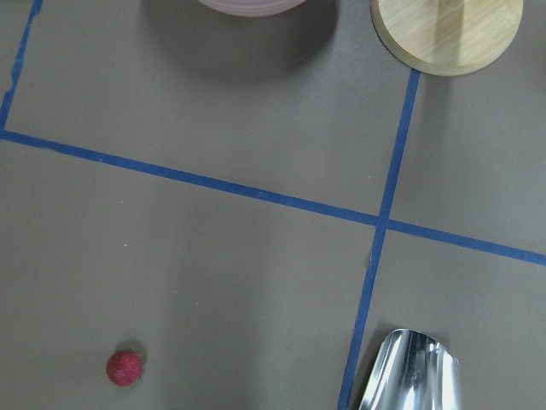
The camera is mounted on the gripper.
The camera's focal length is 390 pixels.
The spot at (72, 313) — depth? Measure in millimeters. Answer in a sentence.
The camera is 385 mm from the spot at (72, 313).
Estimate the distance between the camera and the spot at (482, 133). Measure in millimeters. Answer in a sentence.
It's 391 mm away.
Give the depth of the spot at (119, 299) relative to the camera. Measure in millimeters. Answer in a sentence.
That's 386 mm.
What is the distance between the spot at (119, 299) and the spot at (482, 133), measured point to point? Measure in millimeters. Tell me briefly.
Around 393 mm, point to point.
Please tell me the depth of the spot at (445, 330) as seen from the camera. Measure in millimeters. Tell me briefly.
Approximately 377 mm.
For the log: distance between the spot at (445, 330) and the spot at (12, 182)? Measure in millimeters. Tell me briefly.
approx 452 mm
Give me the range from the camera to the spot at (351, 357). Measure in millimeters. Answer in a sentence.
Its depth is about 376 mm.
